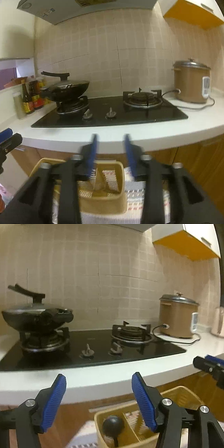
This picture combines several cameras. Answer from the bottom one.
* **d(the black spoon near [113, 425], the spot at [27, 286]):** 83.3 cm.
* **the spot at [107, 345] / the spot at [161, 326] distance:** 39.7 cm.
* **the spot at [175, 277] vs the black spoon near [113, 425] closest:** The black spoon near [113, 425].
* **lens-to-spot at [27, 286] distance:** 66.3 cm.
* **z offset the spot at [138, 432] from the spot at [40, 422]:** 18.5 cm.
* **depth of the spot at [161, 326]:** 77.4 cm.
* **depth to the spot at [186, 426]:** 6.5 cm.
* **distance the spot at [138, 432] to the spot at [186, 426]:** 23.5 cm.
